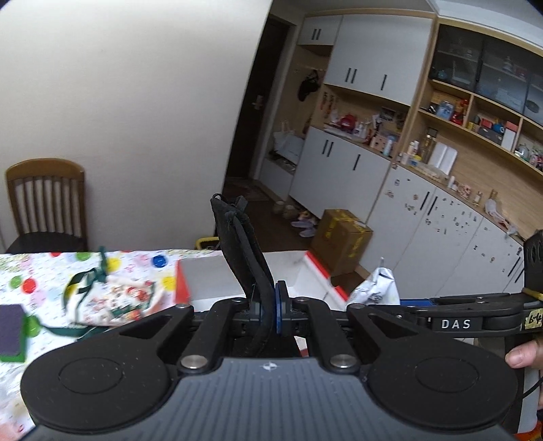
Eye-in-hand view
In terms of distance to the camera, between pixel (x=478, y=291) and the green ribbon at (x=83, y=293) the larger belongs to pixel (x=478, y=291).
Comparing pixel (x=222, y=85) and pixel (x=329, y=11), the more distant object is pixel (x=329, y=11).
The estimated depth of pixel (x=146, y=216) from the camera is 120 centimeters.
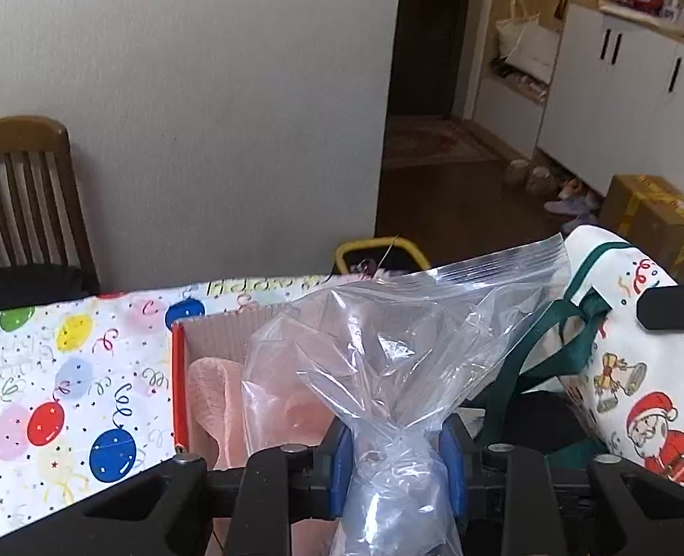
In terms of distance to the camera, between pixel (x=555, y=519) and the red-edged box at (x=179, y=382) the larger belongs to the red-edged box at (x=179, y=382).
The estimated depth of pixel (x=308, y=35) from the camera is 97 centimeters.
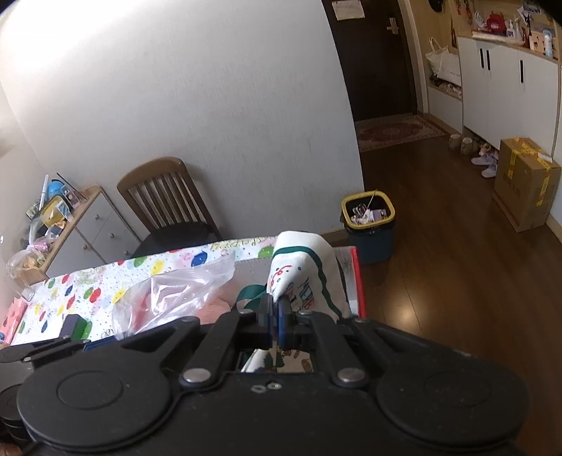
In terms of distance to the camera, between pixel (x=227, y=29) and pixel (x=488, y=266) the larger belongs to pixel (x=488, y=266).
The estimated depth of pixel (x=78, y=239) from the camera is 95 centimeters.
